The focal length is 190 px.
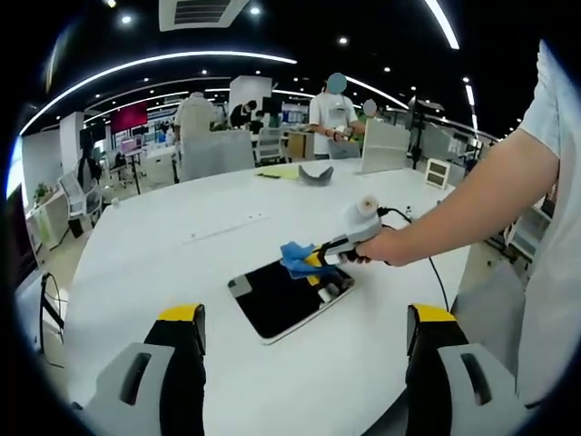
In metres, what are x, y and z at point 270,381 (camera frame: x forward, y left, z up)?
(0.209, 0.046, -0.232)

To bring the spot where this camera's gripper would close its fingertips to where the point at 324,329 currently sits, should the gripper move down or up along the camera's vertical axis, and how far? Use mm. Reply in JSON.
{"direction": "down", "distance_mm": 134}

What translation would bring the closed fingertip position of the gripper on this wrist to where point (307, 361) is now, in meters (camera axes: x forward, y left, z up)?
(0.121, -0.010, -0.164)

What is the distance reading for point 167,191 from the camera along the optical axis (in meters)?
0.809

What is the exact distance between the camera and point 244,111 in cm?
349.6

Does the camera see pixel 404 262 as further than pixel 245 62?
No

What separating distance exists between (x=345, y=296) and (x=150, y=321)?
402 millimetres

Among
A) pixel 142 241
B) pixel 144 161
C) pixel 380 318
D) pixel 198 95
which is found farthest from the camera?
pixel 144 161

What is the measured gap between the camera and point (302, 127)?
4.959 metres

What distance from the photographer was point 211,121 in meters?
1.817

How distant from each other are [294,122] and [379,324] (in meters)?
6.087

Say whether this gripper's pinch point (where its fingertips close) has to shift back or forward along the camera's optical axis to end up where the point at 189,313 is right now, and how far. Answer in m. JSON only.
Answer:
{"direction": "back", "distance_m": 0.038}

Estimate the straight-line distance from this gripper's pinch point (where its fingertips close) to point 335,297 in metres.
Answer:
0.262

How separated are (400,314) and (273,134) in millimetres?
3174

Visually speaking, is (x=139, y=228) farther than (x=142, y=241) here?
Yes

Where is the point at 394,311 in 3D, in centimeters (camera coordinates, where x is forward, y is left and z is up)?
(32.9, -18.6, -17.7)

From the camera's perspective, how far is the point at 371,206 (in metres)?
0.310

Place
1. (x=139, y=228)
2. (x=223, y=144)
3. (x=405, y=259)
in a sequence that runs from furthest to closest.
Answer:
(x=223, y=144) > (x=139, y=228) > (x=405, y=259)

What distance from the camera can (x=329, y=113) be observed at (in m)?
1.502

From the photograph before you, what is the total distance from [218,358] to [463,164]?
644.1 cm

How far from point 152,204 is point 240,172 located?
1.828ft

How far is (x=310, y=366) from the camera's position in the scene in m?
0.237

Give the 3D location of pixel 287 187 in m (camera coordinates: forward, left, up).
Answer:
(0.885, 0.070, 0.166)

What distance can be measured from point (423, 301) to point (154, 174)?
2.929 metres

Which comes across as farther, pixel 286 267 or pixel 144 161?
pixel 144 161

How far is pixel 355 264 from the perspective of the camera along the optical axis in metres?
0.452

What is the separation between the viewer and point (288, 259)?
429 mm
